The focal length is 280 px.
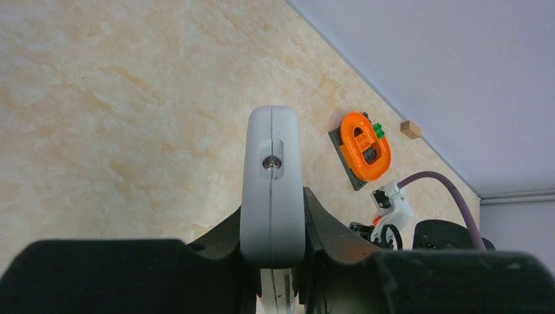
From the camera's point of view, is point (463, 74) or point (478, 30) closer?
point (478, 30)

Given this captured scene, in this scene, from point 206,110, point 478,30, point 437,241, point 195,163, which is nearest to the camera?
point 437,241

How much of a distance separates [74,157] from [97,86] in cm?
9.0

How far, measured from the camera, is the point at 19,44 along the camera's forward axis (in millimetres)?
300

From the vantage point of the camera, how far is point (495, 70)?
1.822 ft

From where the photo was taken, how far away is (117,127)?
0.34 meters

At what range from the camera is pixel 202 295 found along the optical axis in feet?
0.16

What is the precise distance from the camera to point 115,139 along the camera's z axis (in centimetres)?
33.4

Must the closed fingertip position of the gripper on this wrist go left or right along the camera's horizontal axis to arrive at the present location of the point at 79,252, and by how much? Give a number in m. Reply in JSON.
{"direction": "left", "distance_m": 0.025}

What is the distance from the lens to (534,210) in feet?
2.68

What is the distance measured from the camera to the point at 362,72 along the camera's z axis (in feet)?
2.15

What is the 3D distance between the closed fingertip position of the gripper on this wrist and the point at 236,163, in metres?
0.28

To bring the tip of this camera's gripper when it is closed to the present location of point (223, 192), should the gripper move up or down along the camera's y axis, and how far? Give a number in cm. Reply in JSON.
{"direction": "down", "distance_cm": 3.1}

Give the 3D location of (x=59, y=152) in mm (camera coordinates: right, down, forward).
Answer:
(-240, -5, 301)

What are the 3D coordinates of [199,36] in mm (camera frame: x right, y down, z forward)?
(-127, -184, 429)

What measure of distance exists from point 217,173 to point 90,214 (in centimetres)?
15.6

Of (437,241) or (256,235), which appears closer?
(256,235)

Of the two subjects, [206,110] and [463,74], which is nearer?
[206,110]

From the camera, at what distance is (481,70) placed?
1.854 feet

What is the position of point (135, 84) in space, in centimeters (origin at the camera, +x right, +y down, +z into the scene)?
(-18.8, -9.3, 36.1)

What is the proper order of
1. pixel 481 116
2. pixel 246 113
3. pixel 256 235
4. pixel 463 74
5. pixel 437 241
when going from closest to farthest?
pixel 256 235, pixel 437 241, pixel 246 113, pixel 463 74, pixel 481 116

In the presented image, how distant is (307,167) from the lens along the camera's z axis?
50.1 centimetres

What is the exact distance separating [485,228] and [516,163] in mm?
251

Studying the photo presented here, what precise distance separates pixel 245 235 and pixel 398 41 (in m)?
0.61

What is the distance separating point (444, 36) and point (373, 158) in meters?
0.27

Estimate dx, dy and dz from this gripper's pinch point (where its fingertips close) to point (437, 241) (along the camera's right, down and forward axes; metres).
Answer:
(0.154, 0.065, 0.129)

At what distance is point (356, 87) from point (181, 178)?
17.16 inches
